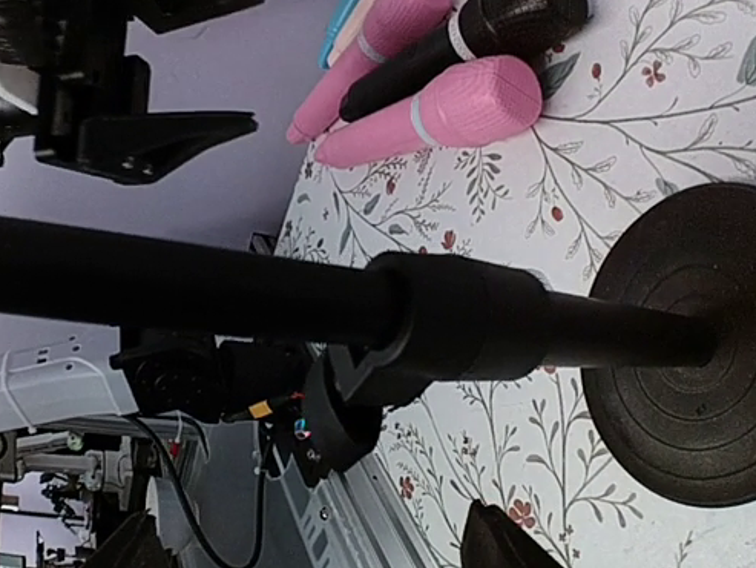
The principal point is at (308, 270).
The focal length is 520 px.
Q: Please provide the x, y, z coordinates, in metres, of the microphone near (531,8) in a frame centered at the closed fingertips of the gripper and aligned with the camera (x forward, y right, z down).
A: (0.111, 0.101, -0.172)
